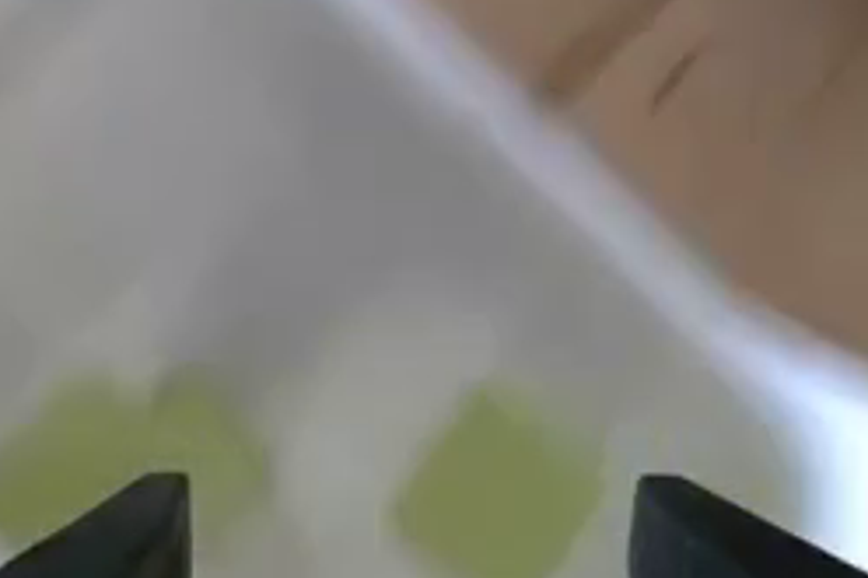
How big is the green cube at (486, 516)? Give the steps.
True size ≈ 3.2 cm
Edges: (449, 572), (548, 424)
Size in the image = √((548 − 449)² + (572 − 424)²) = 178 px
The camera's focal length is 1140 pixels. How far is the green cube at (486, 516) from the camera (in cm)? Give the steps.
Depth = focal length × true size / size in the image = 1140 × 3.2 / 178 = 20.5 cm
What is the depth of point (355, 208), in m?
0.236
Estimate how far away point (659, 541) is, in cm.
10.1
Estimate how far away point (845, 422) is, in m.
0.159
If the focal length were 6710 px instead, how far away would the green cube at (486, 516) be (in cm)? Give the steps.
Depth = focal length × true size / size in the image = 6710 × 3.2 / 178 = 120.6 cm
